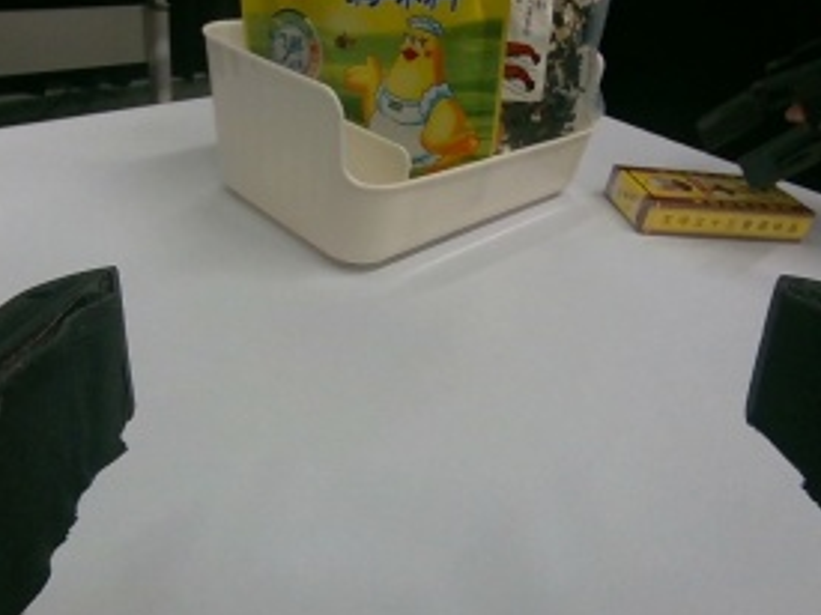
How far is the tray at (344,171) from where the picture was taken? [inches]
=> about 11.6 inches
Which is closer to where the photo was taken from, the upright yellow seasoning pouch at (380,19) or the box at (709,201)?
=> the upright yellow seasoning pouch
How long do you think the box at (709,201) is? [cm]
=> about 13.3 centimeters
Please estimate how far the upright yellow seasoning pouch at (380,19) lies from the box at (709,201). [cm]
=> about 24.6 centimeters
